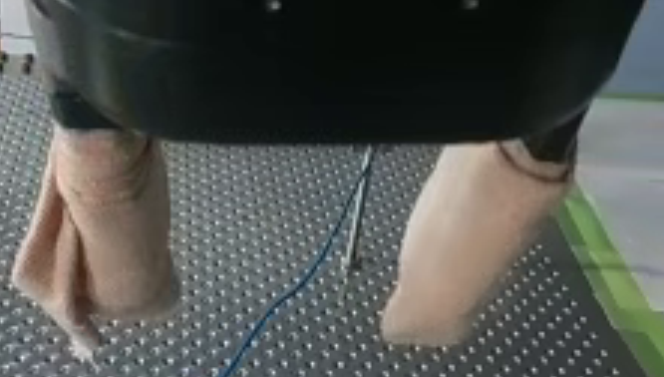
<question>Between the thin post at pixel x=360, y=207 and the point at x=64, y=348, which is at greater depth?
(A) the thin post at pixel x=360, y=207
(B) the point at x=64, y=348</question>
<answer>A</answer>
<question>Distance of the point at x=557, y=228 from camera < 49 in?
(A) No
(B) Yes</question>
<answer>B</answer>
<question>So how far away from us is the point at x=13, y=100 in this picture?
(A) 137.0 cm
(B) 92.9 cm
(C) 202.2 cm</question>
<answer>B</answer>
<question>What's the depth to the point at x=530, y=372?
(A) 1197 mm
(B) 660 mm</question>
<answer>B</answer>
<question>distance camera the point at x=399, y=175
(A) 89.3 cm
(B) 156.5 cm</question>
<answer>A</answer>
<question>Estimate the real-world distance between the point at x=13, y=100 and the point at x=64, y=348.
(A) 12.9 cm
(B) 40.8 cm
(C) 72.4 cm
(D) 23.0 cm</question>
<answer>B</answer>
